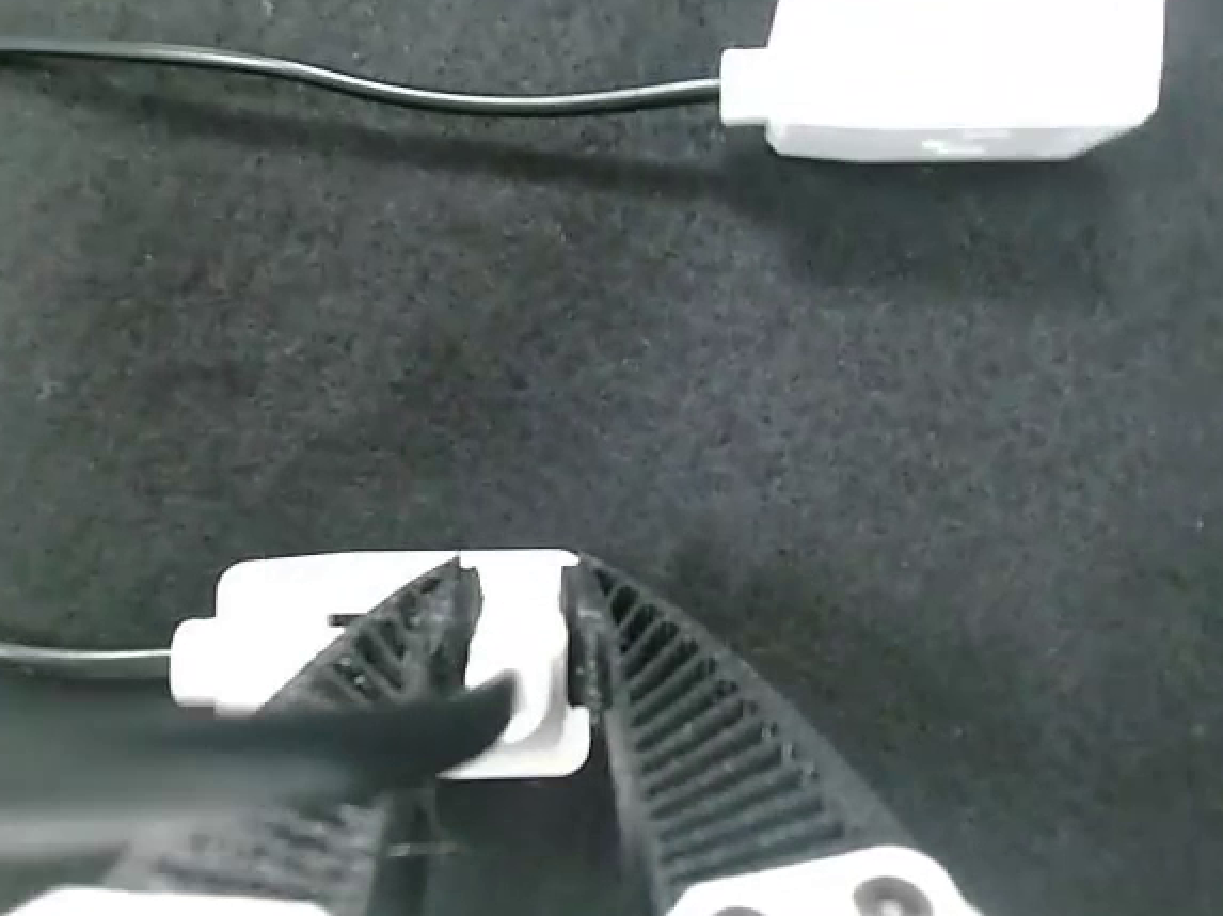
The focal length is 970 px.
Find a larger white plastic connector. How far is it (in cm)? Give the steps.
Location: (888, 65)
Edge pixels: (722, 65), (1162, 65)
Size in pixels = 1162 - 722 = 440 px
Real size ≈ 5.6 cm
Distance = focal length · real size / size in pixels = 970 · 5.6 / 440 = 12.3 cm
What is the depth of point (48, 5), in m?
0.16
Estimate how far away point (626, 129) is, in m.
0.15
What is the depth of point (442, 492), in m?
0.15
